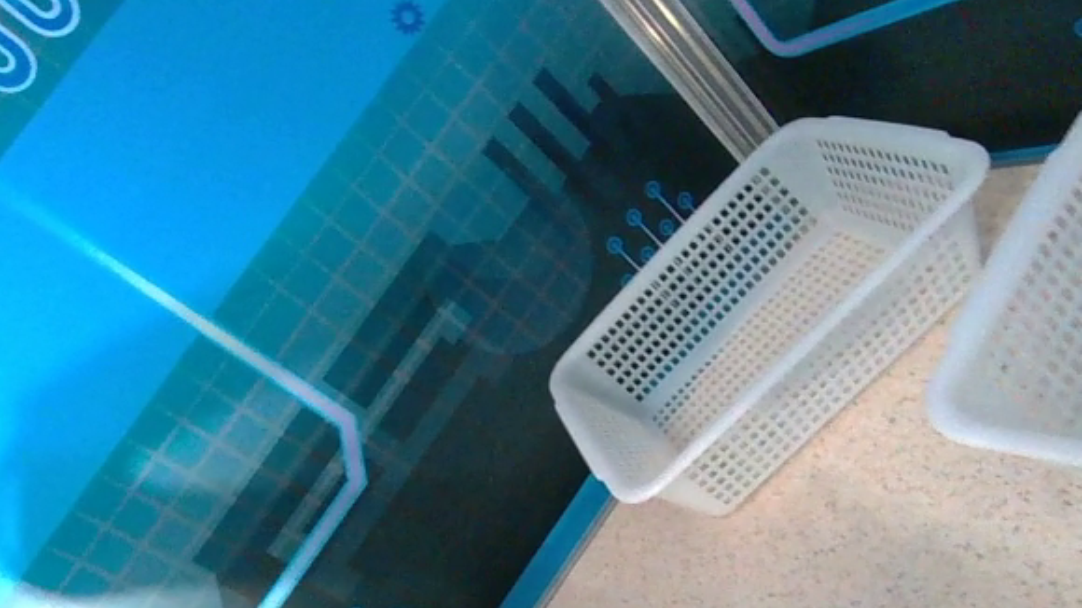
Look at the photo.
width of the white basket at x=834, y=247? 347 mm
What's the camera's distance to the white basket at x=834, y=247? 689 mm
